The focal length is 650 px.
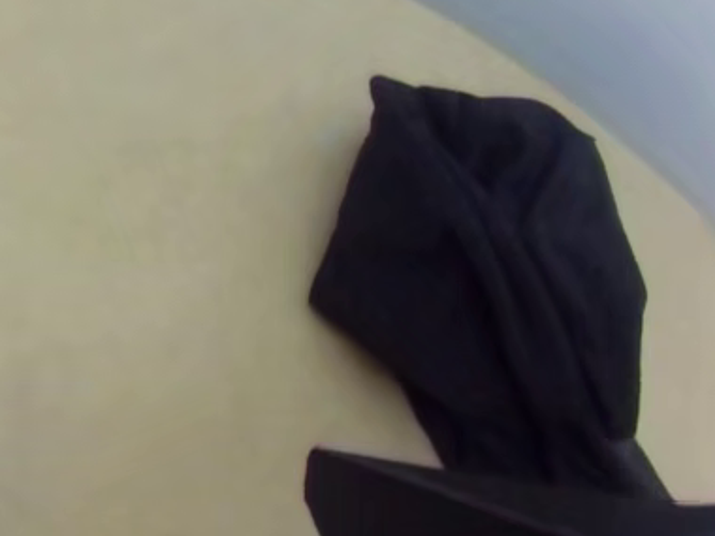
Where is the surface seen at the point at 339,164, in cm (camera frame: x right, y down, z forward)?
(-0.8, -5.3, 33.8)

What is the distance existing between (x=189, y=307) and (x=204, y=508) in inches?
3.40

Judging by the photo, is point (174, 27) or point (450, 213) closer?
point (450, 213)

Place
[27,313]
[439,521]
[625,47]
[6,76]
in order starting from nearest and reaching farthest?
1. [439,521]
2. [27,313]
3. [6,76]
4. [625,47]

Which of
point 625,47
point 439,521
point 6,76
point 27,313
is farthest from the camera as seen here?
point 625,47

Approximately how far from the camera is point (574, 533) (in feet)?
0.195

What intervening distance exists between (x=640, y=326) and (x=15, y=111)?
11.59 inches

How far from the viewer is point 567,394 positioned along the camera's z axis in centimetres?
25.0

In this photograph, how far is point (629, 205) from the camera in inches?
17.72

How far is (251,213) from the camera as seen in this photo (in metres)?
0.303

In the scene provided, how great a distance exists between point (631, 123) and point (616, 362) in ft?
1.434

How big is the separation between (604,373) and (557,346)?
25mm

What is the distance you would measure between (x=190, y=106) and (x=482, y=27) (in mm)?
354

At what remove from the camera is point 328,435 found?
0.282 metres

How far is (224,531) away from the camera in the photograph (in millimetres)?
246

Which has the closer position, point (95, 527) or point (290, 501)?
point (95, 527)

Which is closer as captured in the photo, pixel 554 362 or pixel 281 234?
pixel 554 362

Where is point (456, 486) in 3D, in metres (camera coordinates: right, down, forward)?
(0.014, 0.027, 0.079)

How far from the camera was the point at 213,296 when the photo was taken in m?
0.280

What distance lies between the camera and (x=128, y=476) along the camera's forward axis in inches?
9.30

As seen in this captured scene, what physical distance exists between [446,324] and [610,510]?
197mm

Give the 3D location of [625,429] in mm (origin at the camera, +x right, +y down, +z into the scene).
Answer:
(119, 63, 254)

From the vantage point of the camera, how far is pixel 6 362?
229 millimetres
